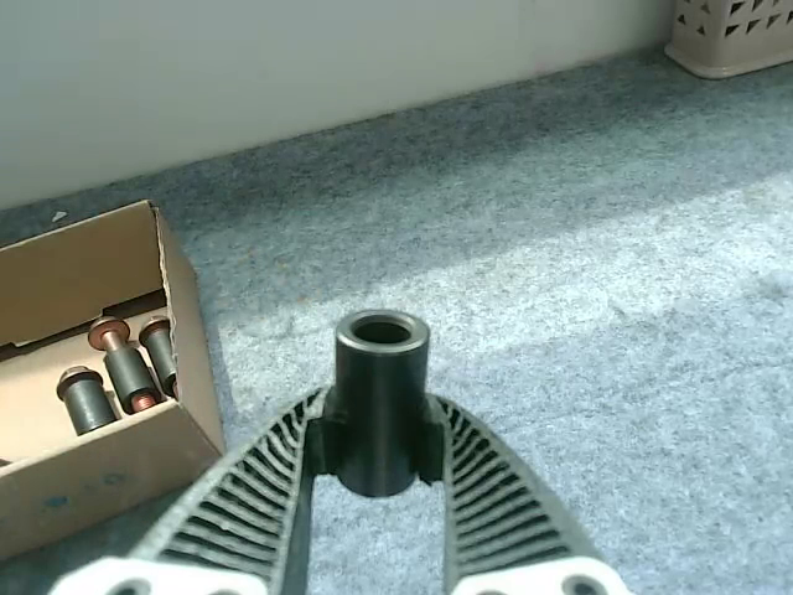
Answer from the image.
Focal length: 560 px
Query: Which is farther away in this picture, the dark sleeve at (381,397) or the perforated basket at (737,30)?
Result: The perforated basket.
